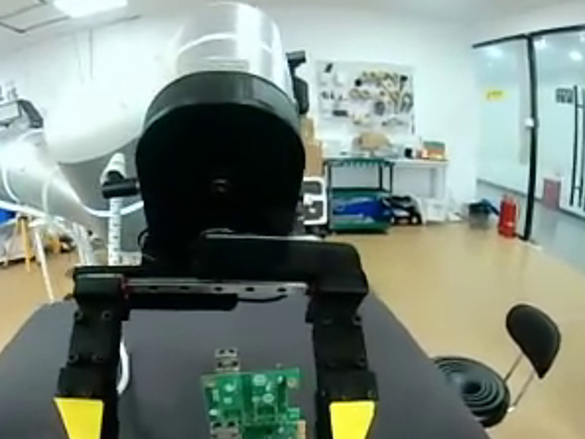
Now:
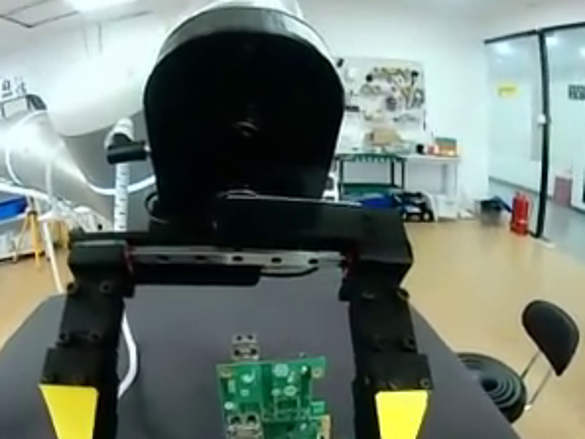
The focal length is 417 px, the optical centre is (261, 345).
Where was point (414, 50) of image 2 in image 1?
[403, 54]
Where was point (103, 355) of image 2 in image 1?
[106, 372]
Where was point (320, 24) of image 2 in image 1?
[309, 29]
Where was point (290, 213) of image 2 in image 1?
[262, 249]
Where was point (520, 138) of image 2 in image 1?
[508, 142]
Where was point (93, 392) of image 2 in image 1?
[100, 404]
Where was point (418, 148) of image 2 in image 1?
[406, 152]
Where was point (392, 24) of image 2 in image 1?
[381, 29]
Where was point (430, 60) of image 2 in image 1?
[419, 64]
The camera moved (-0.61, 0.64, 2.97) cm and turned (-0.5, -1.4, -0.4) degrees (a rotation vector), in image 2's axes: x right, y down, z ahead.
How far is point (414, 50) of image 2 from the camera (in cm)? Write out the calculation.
Match in image 1: (403, 54)
Lens distortion: too large to triangulate
Estimated depth: about 332.2 cm
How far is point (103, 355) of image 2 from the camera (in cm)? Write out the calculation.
Match in image 1: (106, 372)
Lens distortion: too large to triangulate
Estimated depth: about 13.3 cm
